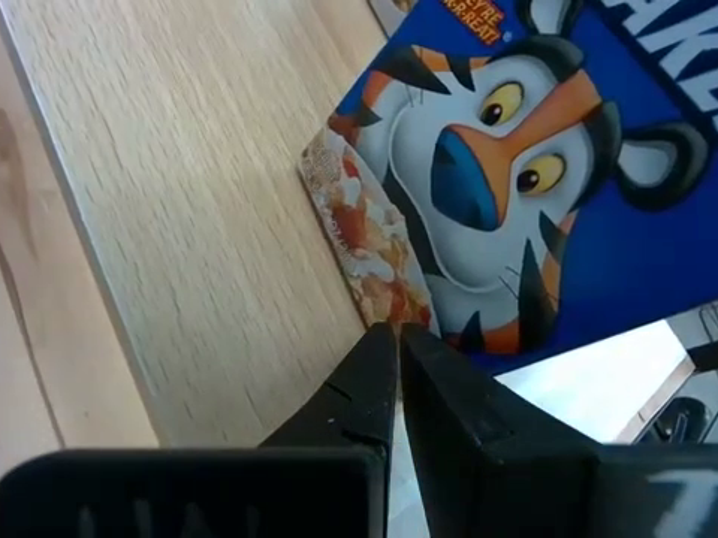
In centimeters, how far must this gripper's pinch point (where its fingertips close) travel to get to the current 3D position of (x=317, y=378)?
2.3

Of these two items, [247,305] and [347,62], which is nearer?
[247,305]

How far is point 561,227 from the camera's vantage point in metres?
0.09

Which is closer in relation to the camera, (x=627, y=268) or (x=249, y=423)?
(x=627, y=268)

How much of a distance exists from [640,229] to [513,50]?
3.8 centimetres

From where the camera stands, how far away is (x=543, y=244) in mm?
87

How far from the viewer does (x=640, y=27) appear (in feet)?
0.24

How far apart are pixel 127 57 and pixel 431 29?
8.4 centimetres

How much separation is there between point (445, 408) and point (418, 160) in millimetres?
54

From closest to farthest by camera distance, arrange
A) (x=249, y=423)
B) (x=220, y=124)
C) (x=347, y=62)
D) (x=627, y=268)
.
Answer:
(x=627, y=268) < (x=249, y=423) < (x=220, y=124) < (x=347, y=62)

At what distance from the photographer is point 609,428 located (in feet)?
0.49

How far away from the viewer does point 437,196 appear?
4.00 inches

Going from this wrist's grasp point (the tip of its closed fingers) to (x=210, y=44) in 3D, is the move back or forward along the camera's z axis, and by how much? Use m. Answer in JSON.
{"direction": "forward", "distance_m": 0.037}

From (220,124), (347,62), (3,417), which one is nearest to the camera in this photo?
(220,124)

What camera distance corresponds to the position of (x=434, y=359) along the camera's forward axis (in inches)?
3.38

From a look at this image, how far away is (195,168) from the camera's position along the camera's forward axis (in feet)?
0.41

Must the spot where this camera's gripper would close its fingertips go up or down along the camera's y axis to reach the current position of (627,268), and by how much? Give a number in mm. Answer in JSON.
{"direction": "up", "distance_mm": 18}

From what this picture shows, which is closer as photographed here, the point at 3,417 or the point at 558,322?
the point at 558,322

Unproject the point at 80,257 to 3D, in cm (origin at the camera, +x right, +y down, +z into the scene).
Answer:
(-13.8, -0.6, 24.2)

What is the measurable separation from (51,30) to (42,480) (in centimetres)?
13.0

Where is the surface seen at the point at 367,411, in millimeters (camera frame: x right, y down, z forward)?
(1, 20, 68)

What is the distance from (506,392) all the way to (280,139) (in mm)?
100

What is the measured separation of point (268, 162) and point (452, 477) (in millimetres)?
98

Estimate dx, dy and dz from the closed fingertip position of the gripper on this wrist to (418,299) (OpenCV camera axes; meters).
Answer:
(0.003, -0.011, 0.002)

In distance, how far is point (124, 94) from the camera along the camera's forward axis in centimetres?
12.6

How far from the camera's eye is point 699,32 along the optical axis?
0.220 ft

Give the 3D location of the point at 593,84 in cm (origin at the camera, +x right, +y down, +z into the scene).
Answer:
(3.8, -3.0, 7.9)
